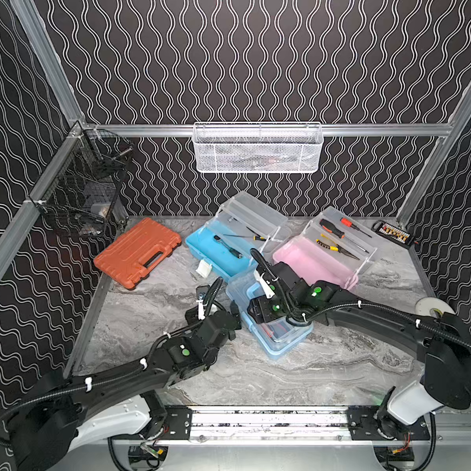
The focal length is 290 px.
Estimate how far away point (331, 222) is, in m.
1.031
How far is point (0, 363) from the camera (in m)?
0.645
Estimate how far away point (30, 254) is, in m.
0.738
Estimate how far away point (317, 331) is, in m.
0.922
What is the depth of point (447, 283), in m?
0.978
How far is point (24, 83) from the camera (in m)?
0.715
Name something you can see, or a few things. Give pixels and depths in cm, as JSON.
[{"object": "red small screwdriver", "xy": [347, 222], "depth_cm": 104.7}, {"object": "black orange screwdriver", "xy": [330, 227], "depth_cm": 102.3}, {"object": "red tool case", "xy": [127, 260], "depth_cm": 102.7}, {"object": "black bit set case", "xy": [397, 234], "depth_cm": 114.8}]
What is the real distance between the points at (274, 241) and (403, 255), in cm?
50.5
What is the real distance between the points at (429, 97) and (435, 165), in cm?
24.3
